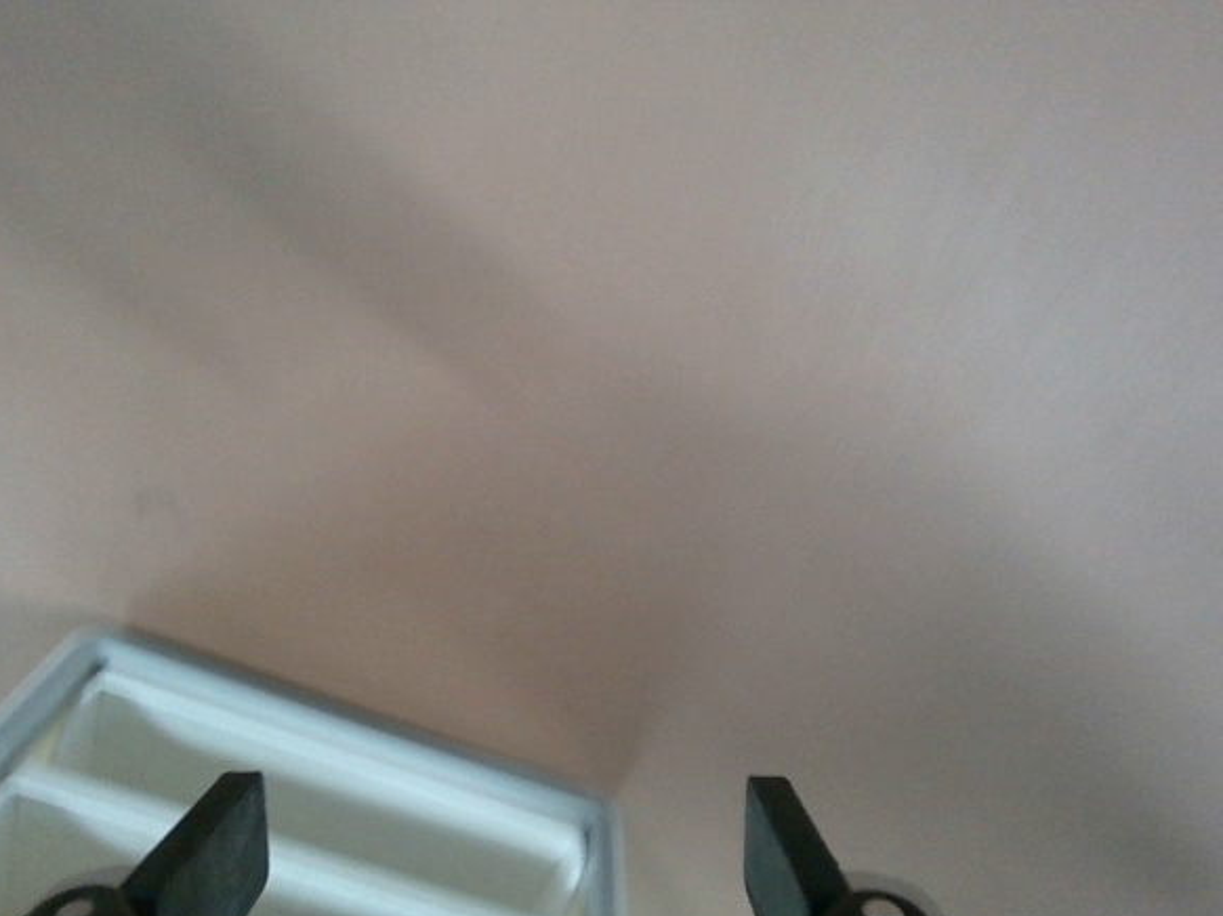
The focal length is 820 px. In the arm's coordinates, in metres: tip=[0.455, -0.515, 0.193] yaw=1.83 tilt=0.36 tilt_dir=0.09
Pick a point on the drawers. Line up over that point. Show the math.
Drawers: pixel (297, 780)
Going straight down, the gripper lands at: (561, 454)
Gap right in the image ≈ -0.135 m
Gap up in the image ≈ -0.170 m
Image right, in the arm's axes = (cos(yaw), sin(yaw)) = (cos(1.83), sin(1.83)) = (-0.256, 0.967)
Image up, in the arm's axes = (-sin(yaw), cos(yaw)) = (-0.967, -0.256)
Move = gap right × image right + gap up × image up = -0.135 × (-0.256, 0.967) + (-0.170) × (-0.967, -0.256) = (0.199, -0.087) m
Goal = tip + move = (0.455, -0.515) + (0.199, -0.087) = (0.654, -0.602) m
Length of the move = √(0.199² + (-0.087)²) = 0.217 m
Already lined up (within 0.02 m)? 0.217 ≥ 0.02, so no
